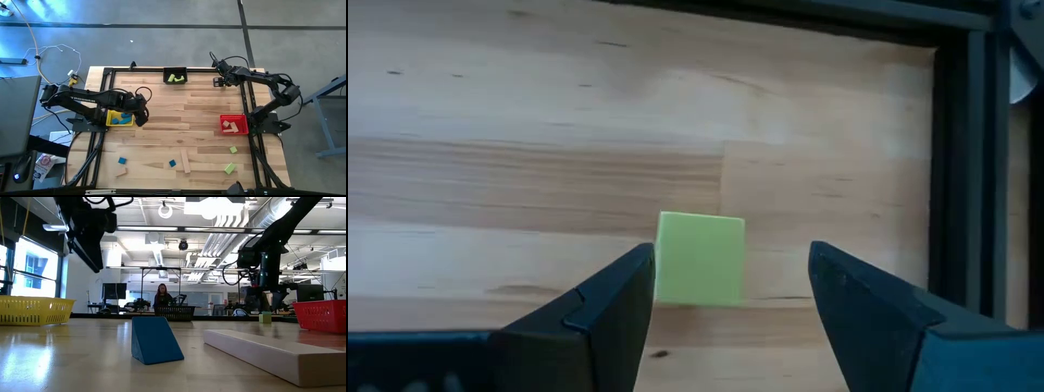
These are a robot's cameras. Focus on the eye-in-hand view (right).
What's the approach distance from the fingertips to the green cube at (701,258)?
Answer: 10 millimetres.
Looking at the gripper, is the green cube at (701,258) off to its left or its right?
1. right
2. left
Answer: 2
